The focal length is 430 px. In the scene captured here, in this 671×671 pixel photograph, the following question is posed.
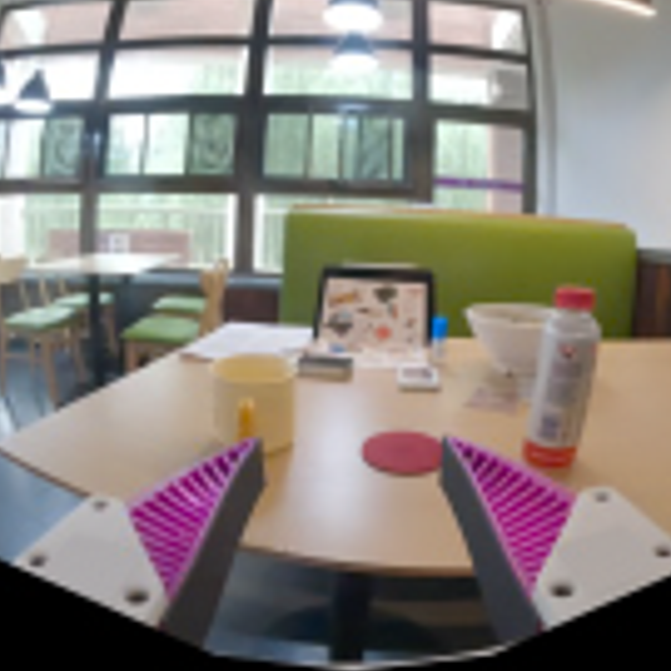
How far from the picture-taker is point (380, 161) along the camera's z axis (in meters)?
3.05

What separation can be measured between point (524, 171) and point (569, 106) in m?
0.77

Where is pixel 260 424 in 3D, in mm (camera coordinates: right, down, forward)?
(-72, 87, 409)

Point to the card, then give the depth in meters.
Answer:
(375, 315), 0.889 meters

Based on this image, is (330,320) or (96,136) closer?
(330,320)

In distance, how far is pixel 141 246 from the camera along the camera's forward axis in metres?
3.21

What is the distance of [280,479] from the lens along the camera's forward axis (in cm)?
38.0

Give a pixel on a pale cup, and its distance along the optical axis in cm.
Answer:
(255,385), 39.7 cm

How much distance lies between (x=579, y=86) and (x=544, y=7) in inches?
39.65

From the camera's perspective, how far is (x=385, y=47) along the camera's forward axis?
2779 mm

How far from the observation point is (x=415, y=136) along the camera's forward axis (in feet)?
9.68

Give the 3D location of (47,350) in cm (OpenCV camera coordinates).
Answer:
(-157.3, 13.8, 198.9)

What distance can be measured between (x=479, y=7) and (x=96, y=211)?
3.58 meters

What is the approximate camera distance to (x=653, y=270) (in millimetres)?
1194

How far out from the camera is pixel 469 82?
2.80m

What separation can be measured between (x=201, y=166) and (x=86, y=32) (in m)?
1.76

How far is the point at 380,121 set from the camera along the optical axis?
2.96 m

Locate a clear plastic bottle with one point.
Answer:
[559, 375]

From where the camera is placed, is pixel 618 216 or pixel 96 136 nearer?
pixel 618 216

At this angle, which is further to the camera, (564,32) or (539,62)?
(539,62)
